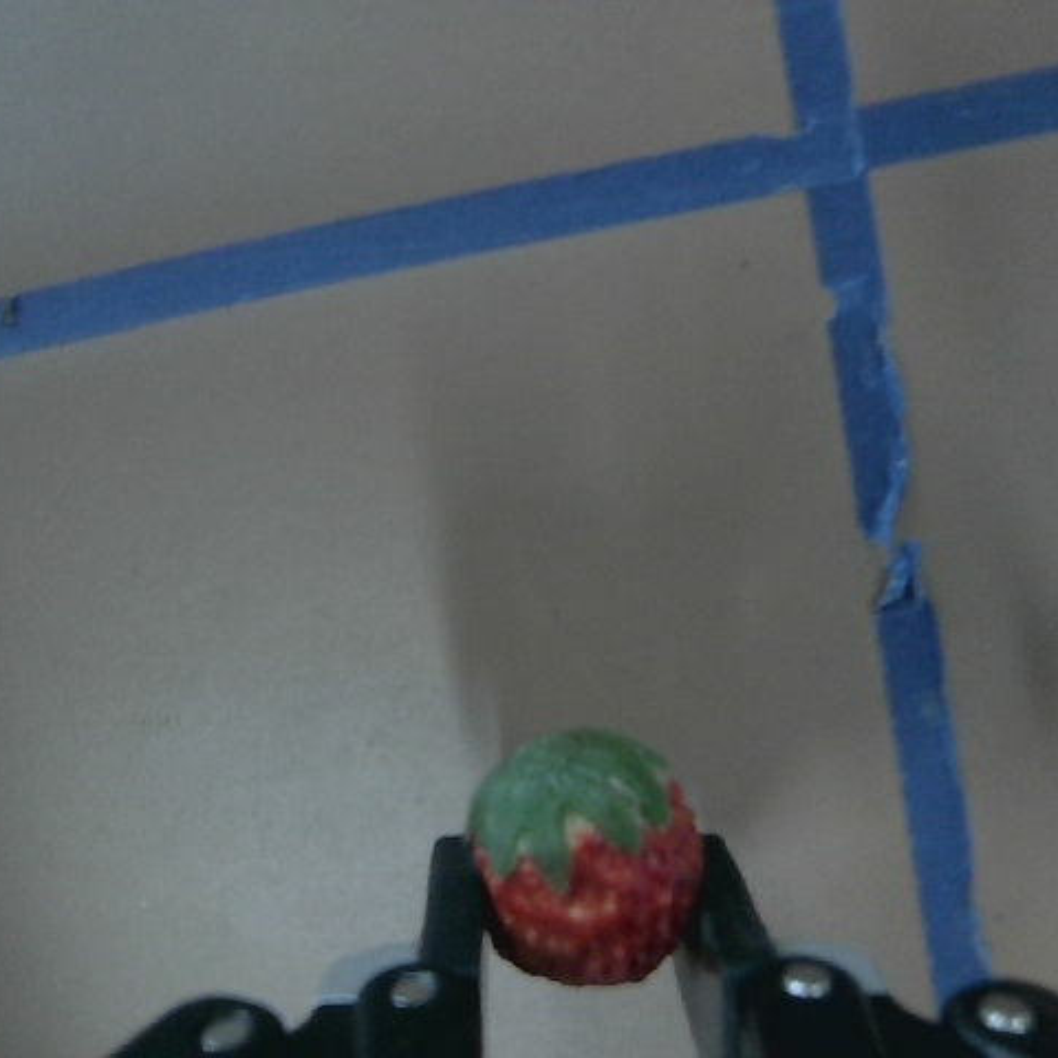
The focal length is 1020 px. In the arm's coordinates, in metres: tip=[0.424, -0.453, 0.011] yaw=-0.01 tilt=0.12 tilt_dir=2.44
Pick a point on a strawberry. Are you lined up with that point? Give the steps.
Strawberry: at (589, 847)
Spot straight below the gripper: (579, 900)
Error right in the picture ≈ 0.003 m
Error up in the picture ≈ 0.020 m
Picture right, in the arm's axes = (cos(yaw), sin(yaw)) = (cos(-0.01), sin(-0.01)) = (1.000, -0.010)
Picture up, in the arm's axes = (-sin(yaw), cos(yaw)) = (0.010, 1.000)
Move = error right * picture right + error up * picture up = 0.003 * (1.000, -0.010) + 0.020 * (0.010, 1.000) = (0.003, 0.020) m
Goal = tip + move = (0.424, -0.453) + (0.003, 0.020) = (0.427, -0.433) m
Length of the move = sqrt(0.003^2 + 0.020^2) = 0.02022 m
Lined up (within 0.02 m)? 0.02022 >= 0.02, so no
